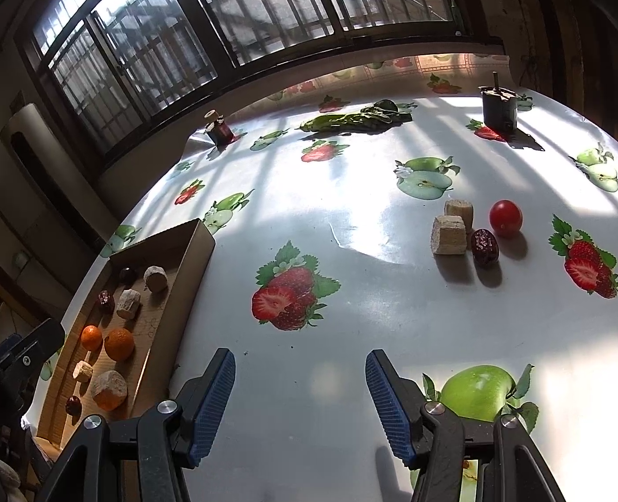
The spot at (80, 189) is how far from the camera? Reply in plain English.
Seen from the camera, the spot at (80, 189) lies at a depth of 137.4 cm.
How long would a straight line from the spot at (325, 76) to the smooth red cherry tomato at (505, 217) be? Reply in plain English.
A straight line from the spot at (325, 76) to the smooth red cherry tomato at (505, 217) would be 57.2 cm long.
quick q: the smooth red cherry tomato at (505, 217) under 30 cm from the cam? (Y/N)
Y
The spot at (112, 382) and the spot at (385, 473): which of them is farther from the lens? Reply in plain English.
Of the spot at (112, 382) and the spot at (385, 473), the more remote from the camera is the spot at (112, 382).
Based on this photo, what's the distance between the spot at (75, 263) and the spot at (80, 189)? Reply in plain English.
A straight line from the spot at (75, 263) to the spot at (80, 189) would be 54.8 cm long.
